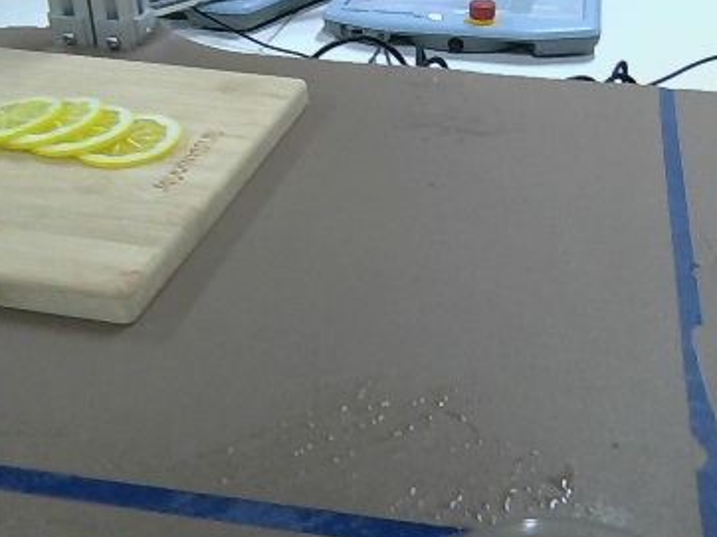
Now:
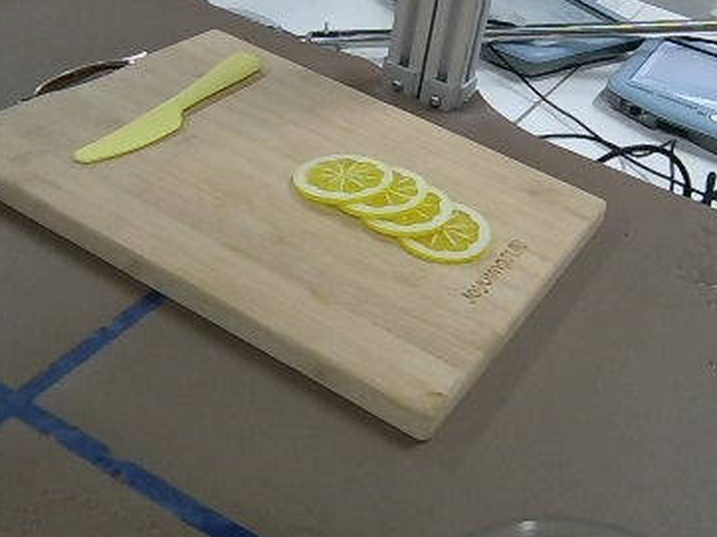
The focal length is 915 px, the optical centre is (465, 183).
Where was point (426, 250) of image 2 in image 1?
[109, 159]
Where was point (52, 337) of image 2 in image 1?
out of view
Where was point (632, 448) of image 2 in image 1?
[358, 270]
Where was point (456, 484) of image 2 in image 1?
[171, 349]
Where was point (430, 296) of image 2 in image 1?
[118, 195]
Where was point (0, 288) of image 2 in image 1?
out of view
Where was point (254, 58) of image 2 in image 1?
out of view
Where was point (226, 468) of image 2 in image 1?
out of view
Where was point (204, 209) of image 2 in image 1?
out of view
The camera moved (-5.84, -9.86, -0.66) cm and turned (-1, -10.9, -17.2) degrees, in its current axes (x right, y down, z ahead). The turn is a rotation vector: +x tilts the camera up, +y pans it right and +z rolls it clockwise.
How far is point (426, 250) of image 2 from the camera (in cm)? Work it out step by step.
Same point in image 1: (109, 159)
Lens distortion: small
Corrected for the turn = (109, 159) rotated by (1, 10.9, 17.2) degrees = (319, 71)
Parallax in y = 71 − 250 = -179 px
Pixels from centre = 71 − 183 = -112 px
Depth = (focal length × move down − pixels from centre × move ahead) / parallax = (915 × (-9.86) − (-112) × (-0.66)) / (-179) = (-9021.9 − 73.92) / (-179) = -9095.82 / (-179) = 50.8 cm
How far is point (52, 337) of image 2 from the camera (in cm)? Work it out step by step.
Same point in image 1: out of view, so can't triangulate
Depth ≈ 43.0 cm
